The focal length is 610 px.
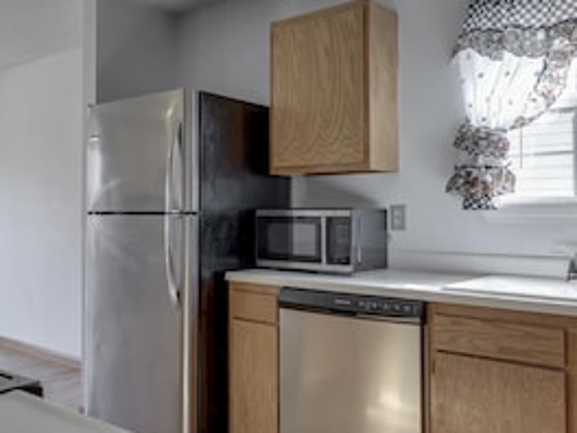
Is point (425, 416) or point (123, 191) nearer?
point (425, 416)

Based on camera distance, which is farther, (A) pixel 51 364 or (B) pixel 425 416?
(A) pixel 51 364

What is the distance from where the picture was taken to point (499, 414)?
7.17 feet

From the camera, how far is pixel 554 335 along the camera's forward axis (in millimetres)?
2103

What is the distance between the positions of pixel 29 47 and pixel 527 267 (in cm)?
364

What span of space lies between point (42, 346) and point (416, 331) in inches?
135

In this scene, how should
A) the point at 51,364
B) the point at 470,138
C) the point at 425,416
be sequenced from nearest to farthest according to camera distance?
the point at 425,416 < the point at 470,138 < the point at 51,364

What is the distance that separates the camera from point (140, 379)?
2905 millimetres

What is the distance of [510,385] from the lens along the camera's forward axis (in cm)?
217

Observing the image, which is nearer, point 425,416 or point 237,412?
point 425,416

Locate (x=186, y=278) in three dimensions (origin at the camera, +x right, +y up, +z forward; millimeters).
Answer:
(-484, -290, 2766)

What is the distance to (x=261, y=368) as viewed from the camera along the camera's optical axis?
2.74 metres

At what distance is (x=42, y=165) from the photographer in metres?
4.63

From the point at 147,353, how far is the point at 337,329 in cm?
98

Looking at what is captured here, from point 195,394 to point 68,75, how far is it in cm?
285

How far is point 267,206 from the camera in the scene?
319 centimetres

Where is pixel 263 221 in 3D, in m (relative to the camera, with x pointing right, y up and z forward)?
(-0.15, -0.03, 2.99)

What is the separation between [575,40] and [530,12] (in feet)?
0.74

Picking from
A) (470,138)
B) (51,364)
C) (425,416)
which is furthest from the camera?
(51,364)

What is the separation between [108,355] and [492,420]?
1.80 meters

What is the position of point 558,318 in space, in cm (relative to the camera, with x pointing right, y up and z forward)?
(82, -32, 210)

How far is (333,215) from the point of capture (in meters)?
2.74

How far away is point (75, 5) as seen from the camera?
3.52 metres
